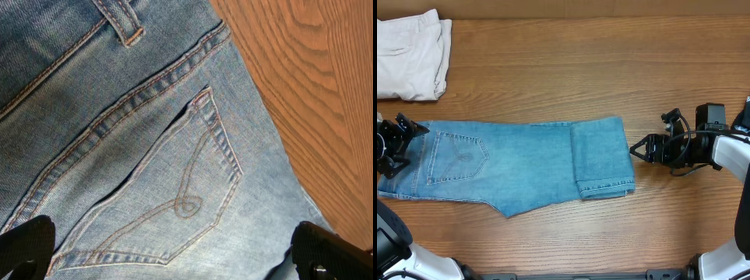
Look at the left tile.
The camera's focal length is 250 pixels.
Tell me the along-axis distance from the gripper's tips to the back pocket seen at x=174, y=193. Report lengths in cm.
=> 10.7
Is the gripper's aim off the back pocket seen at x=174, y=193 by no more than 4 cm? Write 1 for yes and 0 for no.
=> 0
